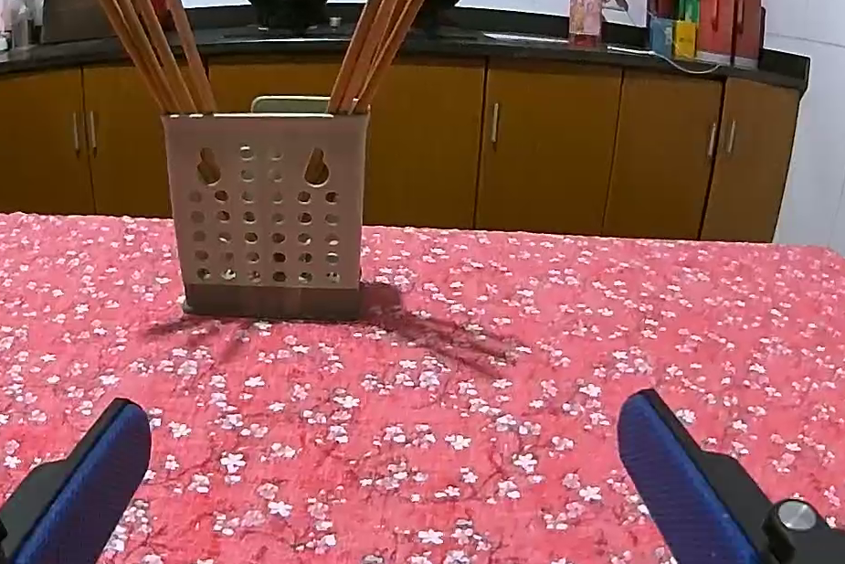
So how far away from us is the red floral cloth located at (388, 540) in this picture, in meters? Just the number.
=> 0.217
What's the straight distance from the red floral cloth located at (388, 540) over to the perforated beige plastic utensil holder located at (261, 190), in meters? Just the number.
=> 0.224
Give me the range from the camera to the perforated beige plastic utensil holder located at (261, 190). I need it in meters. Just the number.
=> 0.353
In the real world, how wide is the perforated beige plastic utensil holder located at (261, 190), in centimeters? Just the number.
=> 12.7
